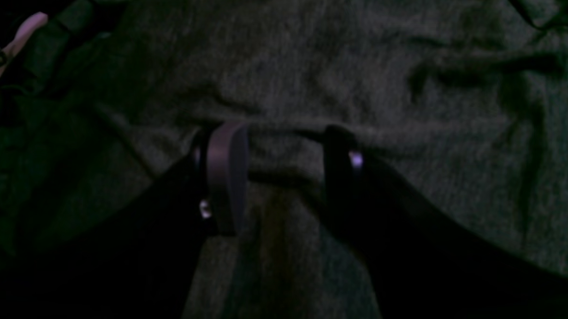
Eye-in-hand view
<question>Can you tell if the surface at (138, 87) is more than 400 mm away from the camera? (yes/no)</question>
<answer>no</answer>
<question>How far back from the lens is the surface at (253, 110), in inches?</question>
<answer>6.9 in</answer>
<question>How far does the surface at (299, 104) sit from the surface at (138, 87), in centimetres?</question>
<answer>13.3 cm</answer>
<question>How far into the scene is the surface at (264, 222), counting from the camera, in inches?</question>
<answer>6.5 in</answer>
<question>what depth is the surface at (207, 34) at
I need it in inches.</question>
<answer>7.8 in</answer>
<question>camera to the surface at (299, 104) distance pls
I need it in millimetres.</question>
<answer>171 mm</answer>
